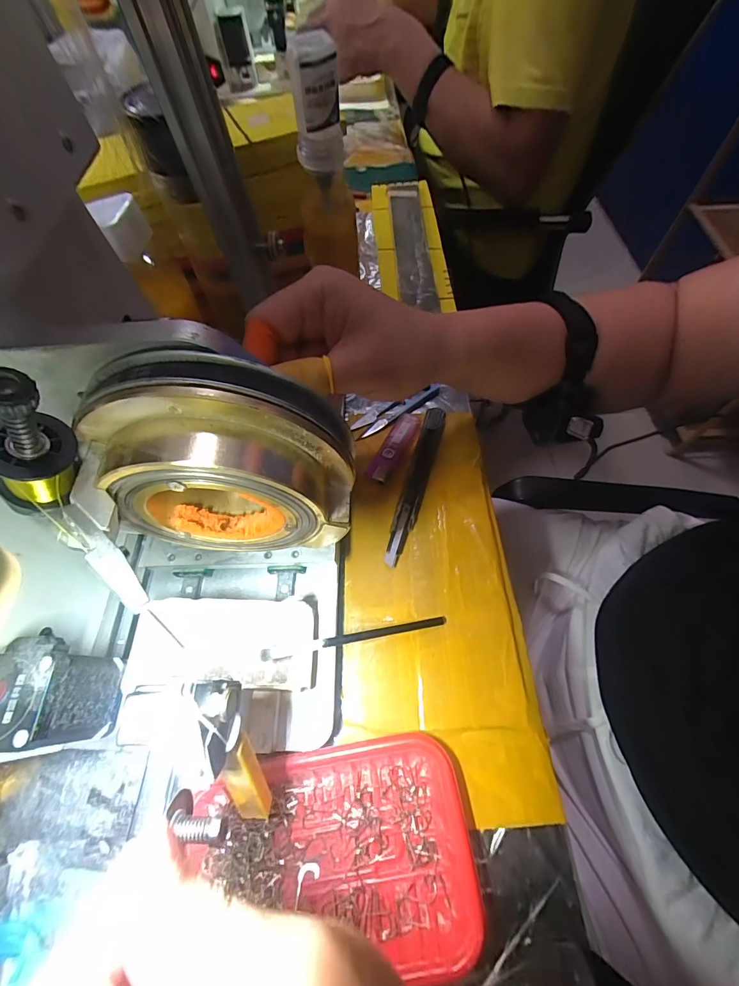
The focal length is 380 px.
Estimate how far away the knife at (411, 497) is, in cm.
33.4
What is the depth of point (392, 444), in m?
0.345
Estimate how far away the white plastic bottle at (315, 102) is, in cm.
29.5
